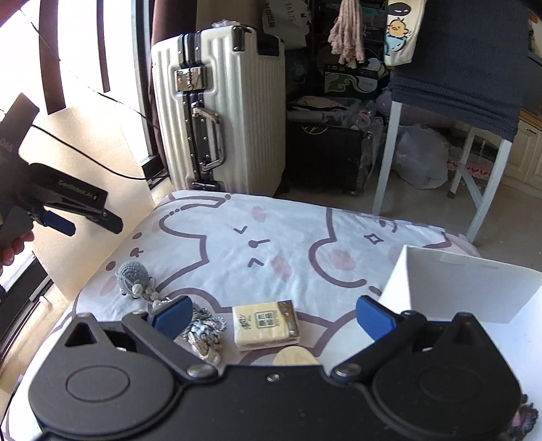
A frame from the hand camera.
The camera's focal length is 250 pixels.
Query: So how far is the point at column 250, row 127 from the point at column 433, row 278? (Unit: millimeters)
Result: They're about 432 millimeters apart.
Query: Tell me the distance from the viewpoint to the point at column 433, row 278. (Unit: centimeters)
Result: 25.3 centimeters, roughly.
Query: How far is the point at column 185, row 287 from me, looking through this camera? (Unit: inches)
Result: About 13.7 inches.
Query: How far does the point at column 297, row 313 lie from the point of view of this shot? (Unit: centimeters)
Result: Depth: 31.3 centimeters.
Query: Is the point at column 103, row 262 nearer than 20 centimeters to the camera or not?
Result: no
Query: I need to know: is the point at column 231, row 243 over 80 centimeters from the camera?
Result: no
